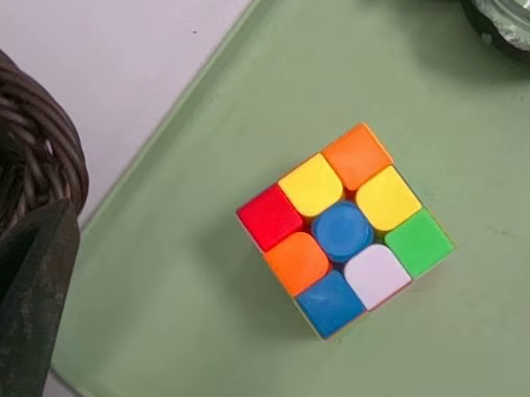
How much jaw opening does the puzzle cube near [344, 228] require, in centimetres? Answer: 5.5
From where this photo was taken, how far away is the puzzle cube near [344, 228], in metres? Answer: 0.233
